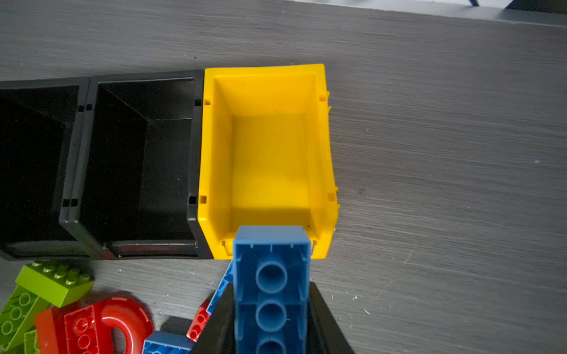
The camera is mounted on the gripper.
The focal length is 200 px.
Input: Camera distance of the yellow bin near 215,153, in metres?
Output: 0.192
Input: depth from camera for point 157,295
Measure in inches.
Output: 9.5
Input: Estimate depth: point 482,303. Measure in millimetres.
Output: 223
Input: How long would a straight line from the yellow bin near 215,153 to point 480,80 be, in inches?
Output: 14.3
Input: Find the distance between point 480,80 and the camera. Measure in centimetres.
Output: 27.1
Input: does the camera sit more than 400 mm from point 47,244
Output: nope
